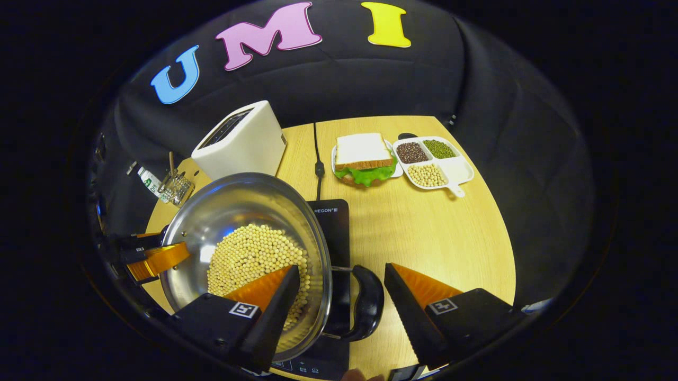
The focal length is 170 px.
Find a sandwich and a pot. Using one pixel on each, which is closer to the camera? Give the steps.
Sandwich: pixel (366, 162), depth: about 29.1 cm
Pot: pixel (246, 199), depth: about 21.2 cm
Depths: 21.2 < 29.1
Closer: pot
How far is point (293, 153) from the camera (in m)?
0.43
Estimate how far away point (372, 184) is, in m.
0.32
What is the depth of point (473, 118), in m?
0.51
